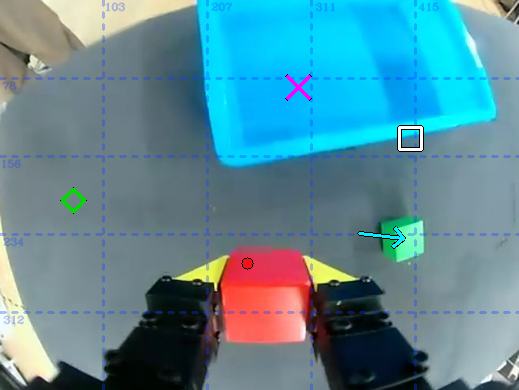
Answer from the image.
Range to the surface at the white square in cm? 19.2 centimeters
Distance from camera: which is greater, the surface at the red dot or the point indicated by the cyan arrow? the point indicated by the cyan arrow
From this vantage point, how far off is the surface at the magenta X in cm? 19.1 centimeters
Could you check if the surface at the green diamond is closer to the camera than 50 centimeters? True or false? true
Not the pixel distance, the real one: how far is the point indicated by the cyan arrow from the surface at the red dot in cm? 13.8 centimeters
